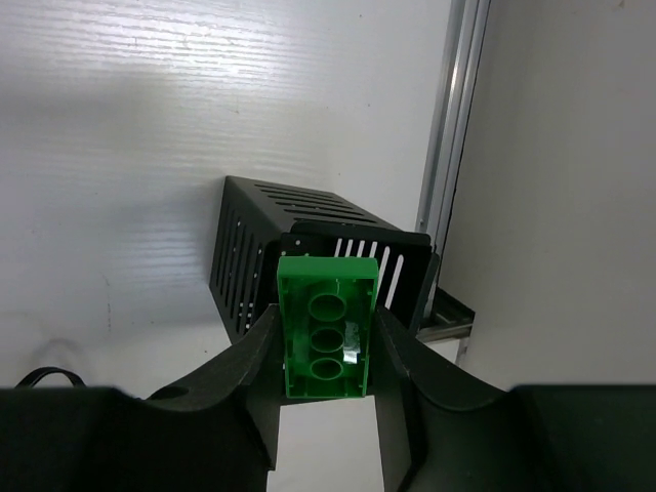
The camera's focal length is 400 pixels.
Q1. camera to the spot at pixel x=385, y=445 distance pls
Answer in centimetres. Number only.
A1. 11.2

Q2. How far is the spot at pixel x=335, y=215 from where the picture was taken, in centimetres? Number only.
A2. 19.5

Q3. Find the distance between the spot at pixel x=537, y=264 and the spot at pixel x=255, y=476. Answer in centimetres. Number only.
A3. 28.0

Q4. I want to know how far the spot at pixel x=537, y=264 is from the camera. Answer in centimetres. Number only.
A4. 30.4

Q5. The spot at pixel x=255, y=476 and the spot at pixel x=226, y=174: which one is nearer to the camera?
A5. spot at pixel x=255, y=476

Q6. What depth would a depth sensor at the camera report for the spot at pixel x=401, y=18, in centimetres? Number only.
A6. 24.8

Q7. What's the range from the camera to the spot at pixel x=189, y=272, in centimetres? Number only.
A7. 24.9

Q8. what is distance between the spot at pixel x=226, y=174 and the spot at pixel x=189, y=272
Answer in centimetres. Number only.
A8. 6.5

